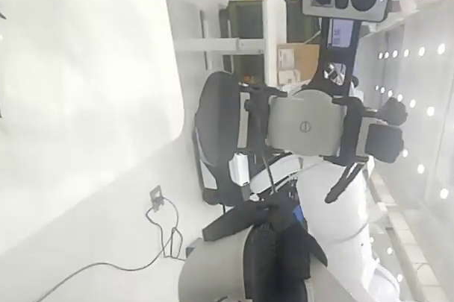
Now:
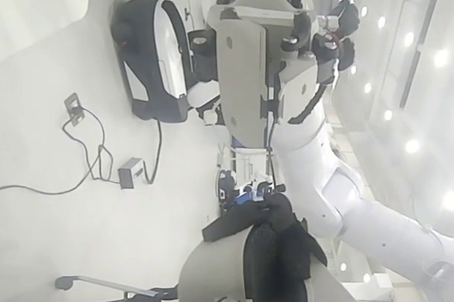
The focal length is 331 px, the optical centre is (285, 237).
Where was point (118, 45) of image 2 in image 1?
[197, 146]
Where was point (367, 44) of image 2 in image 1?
[417, 130]
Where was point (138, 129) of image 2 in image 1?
[206, 212]
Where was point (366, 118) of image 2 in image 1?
[420, 197]
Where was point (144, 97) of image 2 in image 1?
[213, 186]
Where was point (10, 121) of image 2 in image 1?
[107, 210]
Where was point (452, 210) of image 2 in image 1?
out of view
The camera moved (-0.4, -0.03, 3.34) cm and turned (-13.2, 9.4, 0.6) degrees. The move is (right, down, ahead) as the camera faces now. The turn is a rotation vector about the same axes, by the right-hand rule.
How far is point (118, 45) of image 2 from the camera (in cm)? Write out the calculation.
Match in image 1: (197, 146)
Lens distortion: small
With the camera's turn undone = (197, 146) rotated by (13.2, -9.4, -0.6) degrees = (121, 49)
Parallax in y = 49 − 45 = 4 px, too small to triangulate
Estimated depth ≈ 196.0 cm
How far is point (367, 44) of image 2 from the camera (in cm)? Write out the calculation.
Match in image 1: (417, 130)
Lens distortion: small
With the camera's turn undone = (417, 130) rotated by (13.2, -9.4, -0.6) degrees = (366, 45)
Parallax in x = 366 − 367 = -1 px, too small to triangulate
Estimated depth ≈ 642.7 cm
